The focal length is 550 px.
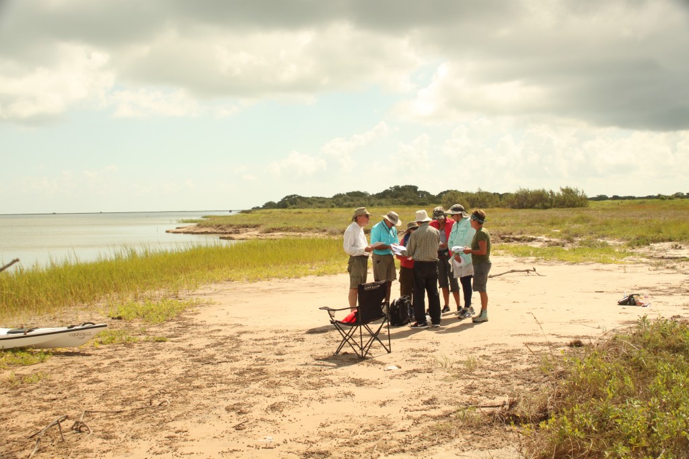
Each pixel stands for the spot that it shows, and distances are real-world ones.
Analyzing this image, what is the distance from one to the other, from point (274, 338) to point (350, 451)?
4.04m

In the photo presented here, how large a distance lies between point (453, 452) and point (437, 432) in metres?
0.35

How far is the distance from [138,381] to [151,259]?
13.6 meters

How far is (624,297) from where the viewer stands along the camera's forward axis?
9703 mm

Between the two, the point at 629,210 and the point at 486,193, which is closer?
the point at 629,210

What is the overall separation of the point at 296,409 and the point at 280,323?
423 cm

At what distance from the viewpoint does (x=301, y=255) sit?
20219mm

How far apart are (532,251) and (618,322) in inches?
503

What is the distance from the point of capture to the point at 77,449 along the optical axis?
442 cm

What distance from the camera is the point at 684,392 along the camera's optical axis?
152 inches

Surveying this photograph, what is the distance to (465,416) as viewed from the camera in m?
4.56

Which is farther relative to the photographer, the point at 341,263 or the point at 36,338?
the point at 341,263

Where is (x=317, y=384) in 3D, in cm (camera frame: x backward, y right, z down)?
(-571, -28, 161)

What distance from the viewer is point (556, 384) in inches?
196

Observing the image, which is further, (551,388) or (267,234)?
(267,234)

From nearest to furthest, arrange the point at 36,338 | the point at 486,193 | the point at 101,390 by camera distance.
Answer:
1. the point at 101,390
2. the point at 36,338
3. the point at 486,193

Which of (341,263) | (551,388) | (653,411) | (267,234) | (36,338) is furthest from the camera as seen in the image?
(267,234)

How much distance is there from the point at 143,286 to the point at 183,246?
18115 mm

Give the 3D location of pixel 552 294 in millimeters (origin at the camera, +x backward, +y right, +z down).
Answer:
(-11016, 4147, 1290)

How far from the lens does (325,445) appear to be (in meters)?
4.29

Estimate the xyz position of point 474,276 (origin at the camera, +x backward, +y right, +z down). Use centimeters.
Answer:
(-857, 201, 73)

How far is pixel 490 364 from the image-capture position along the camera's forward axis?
606 centimetres

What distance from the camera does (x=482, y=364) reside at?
607 cm
